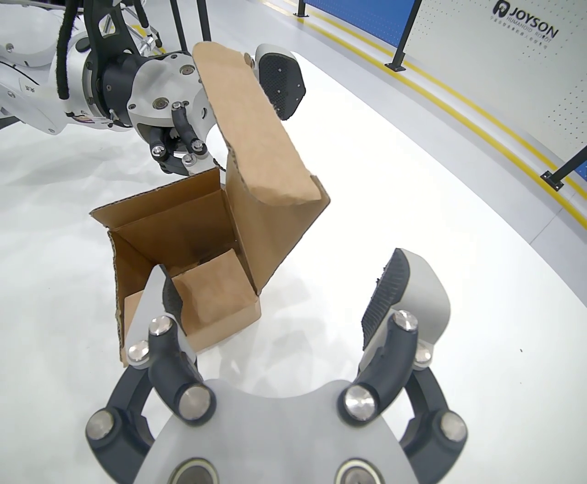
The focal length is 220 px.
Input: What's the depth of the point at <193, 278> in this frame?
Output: 16.5 cm
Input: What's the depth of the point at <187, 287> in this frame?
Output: 16.1 cm
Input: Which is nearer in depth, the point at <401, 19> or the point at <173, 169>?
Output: the point at <173, 169>
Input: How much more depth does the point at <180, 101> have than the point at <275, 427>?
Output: 11.1 cm
